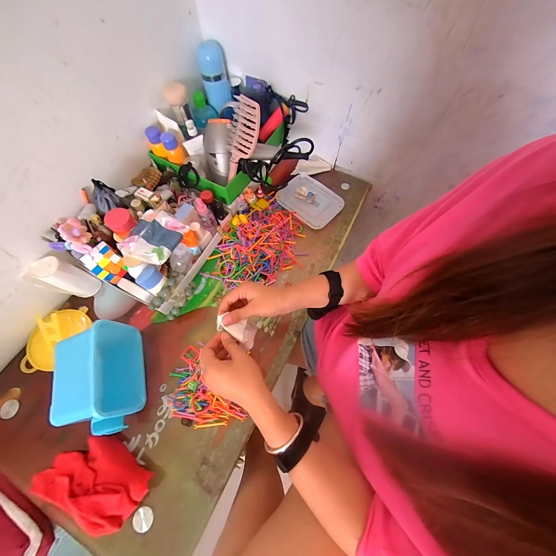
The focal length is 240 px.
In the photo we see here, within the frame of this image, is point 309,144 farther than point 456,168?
No

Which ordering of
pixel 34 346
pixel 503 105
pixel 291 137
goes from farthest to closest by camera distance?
pixel 291 137, pixel 34 346, pixel 503 105

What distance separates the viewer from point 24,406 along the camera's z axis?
0.496m

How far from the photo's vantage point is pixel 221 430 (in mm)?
470

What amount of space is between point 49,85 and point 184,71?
0.317m

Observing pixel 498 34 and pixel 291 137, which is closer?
pixel 498 34

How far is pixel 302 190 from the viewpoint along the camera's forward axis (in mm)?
659

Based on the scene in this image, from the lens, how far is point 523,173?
0.605 feet

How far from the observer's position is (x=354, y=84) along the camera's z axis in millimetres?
520

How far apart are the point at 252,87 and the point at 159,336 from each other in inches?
25.82

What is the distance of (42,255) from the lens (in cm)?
48.9

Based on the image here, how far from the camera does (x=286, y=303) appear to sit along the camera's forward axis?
1.345ft

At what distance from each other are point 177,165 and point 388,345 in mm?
611

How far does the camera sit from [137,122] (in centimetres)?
53.9

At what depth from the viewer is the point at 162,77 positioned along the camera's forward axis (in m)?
0.553

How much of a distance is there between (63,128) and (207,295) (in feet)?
1.333

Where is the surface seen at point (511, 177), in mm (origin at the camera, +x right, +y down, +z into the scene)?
(185, -79, 191)

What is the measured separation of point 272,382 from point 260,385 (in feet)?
0.576

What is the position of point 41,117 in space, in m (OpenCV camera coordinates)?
(-0.394, -0.268, 0.402)

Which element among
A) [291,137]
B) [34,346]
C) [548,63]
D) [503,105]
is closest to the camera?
[548,63]

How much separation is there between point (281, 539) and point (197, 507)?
0.200m

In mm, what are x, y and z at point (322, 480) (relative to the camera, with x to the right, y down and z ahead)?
(55, 251, 299)

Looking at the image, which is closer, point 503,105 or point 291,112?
point 503,105
